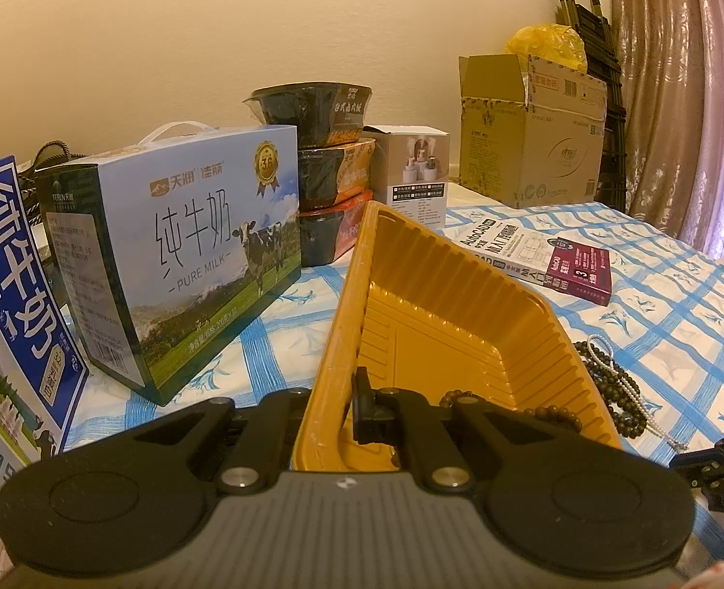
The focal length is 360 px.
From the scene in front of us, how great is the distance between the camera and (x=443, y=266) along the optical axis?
0.332 metres

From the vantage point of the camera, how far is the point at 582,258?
0.520 metres

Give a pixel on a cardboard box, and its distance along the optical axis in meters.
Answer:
(528,135), 0.768 meters

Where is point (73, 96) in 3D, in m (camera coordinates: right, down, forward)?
(-0.868, -0.599, 0.694)

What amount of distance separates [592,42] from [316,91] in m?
1.734

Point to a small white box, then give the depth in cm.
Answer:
(412, 173), 59.1 cm

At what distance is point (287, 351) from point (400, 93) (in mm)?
1102

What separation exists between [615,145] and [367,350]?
197.7 centimetres

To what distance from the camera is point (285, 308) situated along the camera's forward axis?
419mm

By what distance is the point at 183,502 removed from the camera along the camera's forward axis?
0.153ft

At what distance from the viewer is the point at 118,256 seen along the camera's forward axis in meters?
0.204

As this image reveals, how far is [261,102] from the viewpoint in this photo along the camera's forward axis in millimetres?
413

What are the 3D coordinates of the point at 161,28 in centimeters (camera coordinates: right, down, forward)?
(-59.0, -79.5, 72.6)

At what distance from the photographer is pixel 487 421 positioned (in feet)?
0.271

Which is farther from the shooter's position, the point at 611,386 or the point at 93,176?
the point at 611,386

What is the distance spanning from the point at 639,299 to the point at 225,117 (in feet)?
3.711

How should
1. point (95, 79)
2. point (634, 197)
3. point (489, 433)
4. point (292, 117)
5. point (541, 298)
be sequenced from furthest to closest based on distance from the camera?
1. point (634, 197)
2. point (95, 79)
3. point (292, 117)
4. point (541, 298)
5. point (489, 433)

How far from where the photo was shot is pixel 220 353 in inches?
13.22

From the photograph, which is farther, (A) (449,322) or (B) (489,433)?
(A) (449,322)
